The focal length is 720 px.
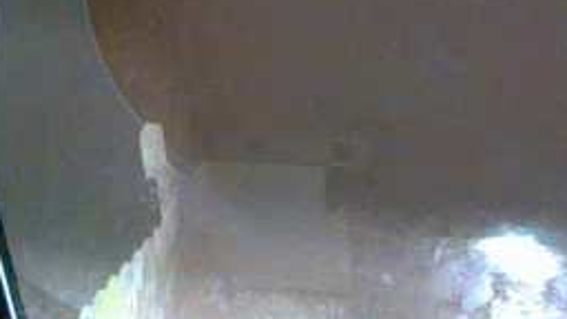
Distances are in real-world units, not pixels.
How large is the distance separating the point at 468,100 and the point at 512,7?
1.1 cm

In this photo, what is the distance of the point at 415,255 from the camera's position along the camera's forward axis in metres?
0.09

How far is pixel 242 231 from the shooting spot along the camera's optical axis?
8.8 cm

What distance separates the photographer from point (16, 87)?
8.1 centimetres

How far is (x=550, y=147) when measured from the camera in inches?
3.10

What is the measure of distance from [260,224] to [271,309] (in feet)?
0.04

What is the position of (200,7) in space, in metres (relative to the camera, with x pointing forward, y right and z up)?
(0.073, -0.008, 0.016)

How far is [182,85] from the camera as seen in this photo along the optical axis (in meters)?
0.08

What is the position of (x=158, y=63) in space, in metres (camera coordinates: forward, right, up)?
(0.077, -0.013, 0.010)

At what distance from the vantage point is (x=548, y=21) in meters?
0.07

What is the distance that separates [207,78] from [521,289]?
0.05 metres

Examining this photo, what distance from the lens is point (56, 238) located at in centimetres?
9.1

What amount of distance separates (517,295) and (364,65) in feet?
0.12

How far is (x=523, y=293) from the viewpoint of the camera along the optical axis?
0.09 m

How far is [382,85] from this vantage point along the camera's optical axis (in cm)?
7.6

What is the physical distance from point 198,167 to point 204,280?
16 millimetres

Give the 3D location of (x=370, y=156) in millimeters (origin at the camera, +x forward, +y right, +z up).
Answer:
(81, 10, 0)
